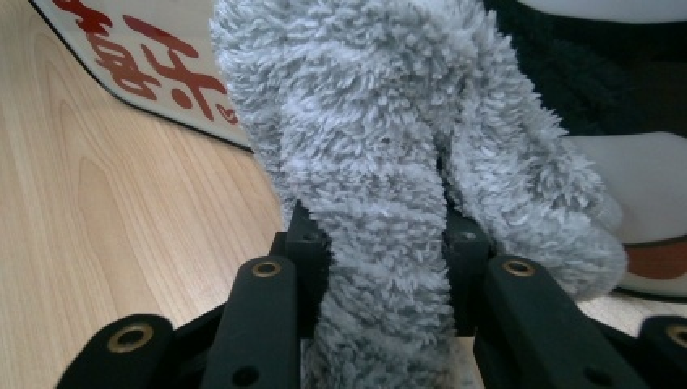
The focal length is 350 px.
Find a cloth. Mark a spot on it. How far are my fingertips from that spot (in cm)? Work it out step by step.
Where the fingertips would meet: at (370, 214), depth ≈ 11.2 cm
Cloth: at (381, 162), depth ≈ 7.6 cm
Ahead = object depth − fingertip depth = 7.6 − 11.2 = -3.6 cm
Right of the fingertips ≈ 0.0 cm
Down from the fingertips ≈ -1.3 cm
Straight-line distance = √(ahead² + right² + down²) = √((-3.6)² + 0.0² + (-1.3)²) = 3.8 cm
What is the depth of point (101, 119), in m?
0.226
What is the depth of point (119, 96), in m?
0.214
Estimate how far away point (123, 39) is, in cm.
15.8
